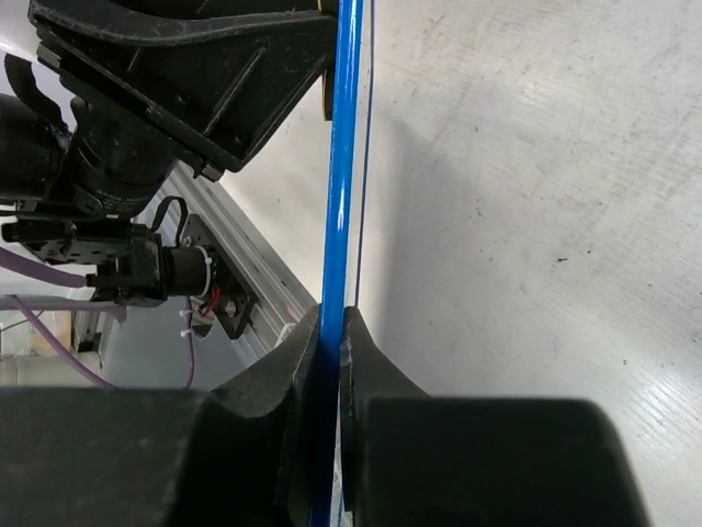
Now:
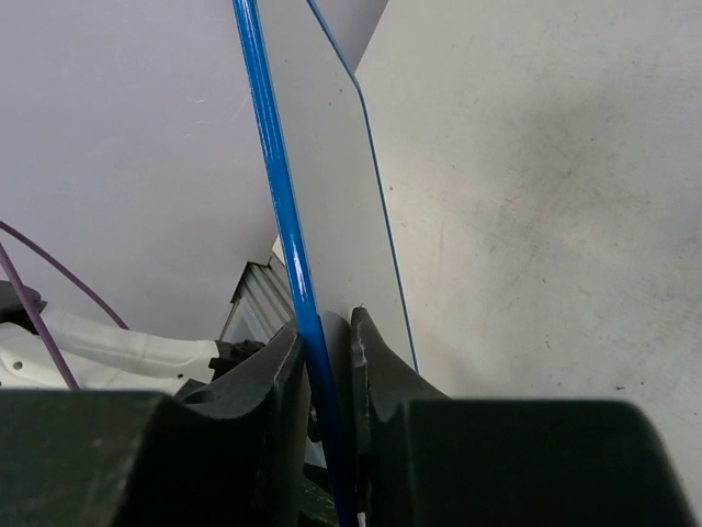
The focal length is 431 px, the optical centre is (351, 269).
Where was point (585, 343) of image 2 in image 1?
[523, 206]
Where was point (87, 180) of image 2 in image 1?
out of view
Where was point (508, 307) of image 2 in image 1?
[433, 168]
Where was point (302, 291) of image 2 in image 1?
moved
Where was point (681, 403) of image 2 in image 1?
[634, 273]
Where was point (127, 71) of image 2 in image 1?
out of view
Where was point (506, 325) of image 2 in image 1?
[430, 191]
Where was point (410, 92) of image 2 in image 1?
out of view
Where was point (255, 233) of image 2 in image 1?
hidden
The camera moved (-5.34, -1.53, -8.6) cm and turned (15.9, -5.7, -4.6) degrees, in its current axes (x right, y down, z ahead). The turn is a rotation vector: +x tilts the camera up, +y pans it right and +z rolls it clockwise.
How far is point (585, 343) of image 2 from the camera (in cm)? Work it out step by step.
Match in image 1: (523, 206)
Lens distortion: small
With the camera's turn undone = (523, 206) rotated by (-15.9, 5.7, 4.6) degrees = (576, 343)
Disparity in x = 576 - 585 = -9 px, too small to triangulate
Depth: about 34.2 cm
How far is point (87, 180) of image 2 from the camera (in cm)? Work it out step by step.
Match in image 1: out of view, so can't triangulate
Depth: about 67.7 cm
